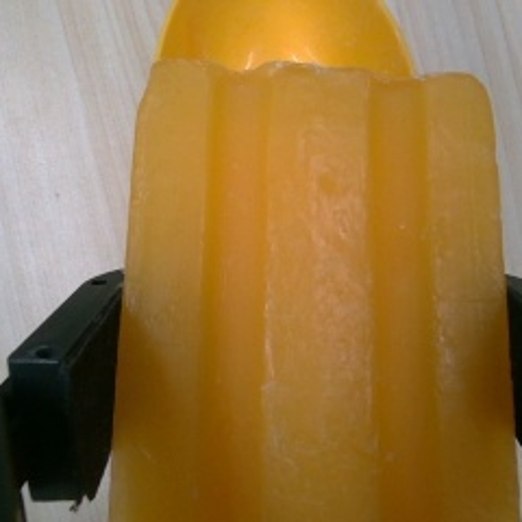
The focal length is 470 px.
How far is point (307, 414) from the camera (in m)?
0.073
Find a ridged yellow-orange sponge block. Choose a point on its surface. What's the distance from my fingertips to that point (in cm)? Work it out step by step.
Where the fingertips would meet: at (297, 288), depth ≈ 11.2 cm
Ridged yellow-orange sponge block: at (314, 377), depth ≈ 7.4 cm
Forward = object depth - fingertip depth = 7.4 - 11.2 = -3.8 cm
Right of the fingertips ≈ 0.0 cm
Down from the fingertips ≈ 1.2 cm
Distance = √(forward² + right² + down²) = √((-3.8)² + 0.0² + 1.2²) = 4.0 cm
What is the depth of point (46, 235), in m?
0.180
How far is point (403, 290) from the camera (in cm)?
7.6
